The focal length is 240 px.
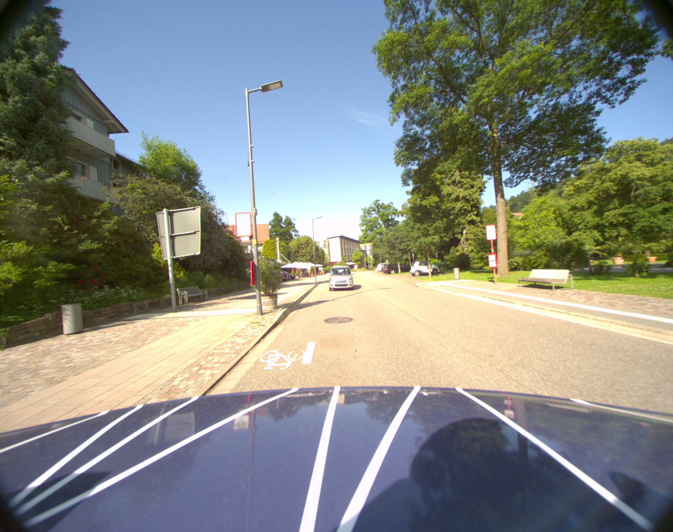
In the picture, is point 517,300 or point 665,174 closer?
point 517,300

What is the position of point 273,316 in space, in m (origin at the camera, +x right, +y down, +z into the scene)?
(-2.17, 1.59, 7.96)

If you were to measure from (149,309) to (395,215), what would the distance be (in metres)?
53.9

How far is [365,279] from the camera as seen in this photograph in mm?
26950

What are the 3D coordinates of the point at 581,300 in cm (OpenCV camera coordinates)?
(774, 102, 749)

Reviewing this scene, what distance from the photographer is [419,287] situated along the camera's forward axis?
16.1 metres

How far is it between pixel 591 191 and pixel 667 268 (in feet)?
172

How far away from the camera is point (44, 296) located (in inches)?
300

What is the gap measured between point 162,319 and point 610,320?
13.0 meters

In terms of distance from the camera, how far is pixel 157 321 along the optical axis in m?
8.15

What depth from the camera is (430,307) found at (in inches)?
350

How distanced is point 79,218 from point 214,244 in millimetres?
6862

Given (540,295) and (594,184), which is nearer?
(540,295)

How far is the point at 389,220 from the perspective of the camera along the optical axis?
57180 mm

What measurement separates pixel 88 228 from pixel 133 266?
6.81 ft

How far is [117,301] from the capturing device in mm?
8772

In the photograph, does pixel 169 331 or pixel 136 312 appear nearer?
pixel 169 331

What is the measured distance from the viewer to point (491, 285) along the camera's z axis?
1254cm

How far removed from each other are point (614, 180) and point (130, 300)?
248ft

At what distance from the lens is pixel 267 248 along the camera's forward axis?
5888 centimetres

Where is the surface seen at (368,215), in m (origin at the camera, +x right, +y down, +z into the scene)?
(8.03, -14.05, 62.24)

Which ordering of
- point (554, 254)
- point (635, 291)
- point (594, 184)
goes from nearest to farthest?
point (635, 291) → point (554, 254) → point (594, 184)

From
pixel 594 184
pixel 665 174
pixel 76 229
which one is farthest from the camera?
pixel 594 184
